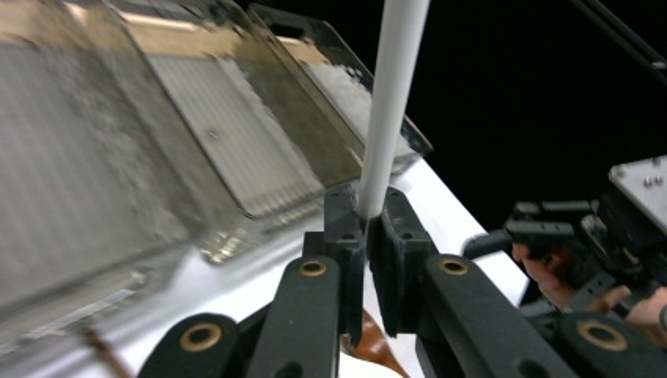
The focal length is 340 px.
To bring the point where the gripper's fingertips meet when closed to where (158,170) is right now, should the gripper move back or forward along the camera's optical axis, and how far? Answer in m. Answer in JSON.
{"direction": "forward", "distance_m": 0.107}

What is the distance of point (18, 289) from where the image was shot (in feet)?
0.634

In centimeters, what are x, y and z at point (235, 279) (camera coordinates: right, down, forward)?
(-7.9, 7.3, 27.5)

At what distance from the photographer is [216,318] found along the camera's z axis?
5.9 centimetres

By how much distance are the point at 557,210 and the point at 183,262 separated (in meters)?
0.303

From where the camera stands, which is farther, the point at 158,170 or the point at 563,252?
the point at 563,252

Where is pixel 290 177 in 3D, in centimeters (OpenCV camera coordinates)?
(-4.8, -1.4, 38.5)

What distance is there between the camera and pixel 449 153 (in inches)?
41.95

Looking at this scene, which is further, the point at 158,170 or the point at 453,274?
the point at 158,170

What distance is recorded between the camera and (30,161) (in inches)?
9.32

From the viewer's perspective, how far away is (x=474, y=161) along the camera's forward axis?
40.54 inches

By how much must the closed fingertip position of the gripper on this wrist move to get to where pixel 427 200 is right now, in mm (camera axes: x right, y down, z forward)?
(136, 11, 418)

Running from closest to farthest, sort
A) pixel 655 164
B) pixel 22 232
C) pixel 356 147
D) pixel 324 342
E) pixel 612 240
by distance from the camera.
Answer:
pixel 324 342 → pixel 22 232 → pixel 655 164 → pixel 612 240 → pixel 356 147

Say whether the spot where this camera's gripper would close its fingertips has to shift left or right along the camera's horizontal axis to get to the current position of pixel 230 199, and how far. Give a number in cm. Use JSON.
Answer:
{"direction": "left", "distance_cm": 7.7}

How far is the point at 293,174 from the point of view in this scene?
0.390 metres

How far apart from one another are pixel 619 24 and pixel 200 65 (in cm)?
97.2

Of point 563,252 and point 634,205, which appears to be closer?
point 634,205

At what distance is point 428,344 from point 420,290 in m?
0.011

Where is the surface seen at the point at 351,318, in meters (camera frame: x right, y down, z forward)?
(0.004, 0.031, 0.081)

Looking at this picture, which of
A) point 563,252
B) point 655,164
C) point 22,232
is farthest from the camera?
point 563,252

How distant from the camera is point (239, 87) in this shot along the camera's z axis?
42.7 centimetres

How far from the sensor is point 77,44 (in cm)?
24.7

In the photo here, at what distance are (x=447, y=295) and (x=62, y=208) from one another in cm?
26.6

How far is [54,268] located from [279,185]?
20.2 cm

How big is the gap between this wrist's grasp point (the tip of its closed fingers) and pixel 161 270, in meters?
0.151

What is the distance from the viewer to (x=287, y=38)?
507 millimetres

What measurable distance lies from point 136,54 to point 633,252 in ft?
1.286
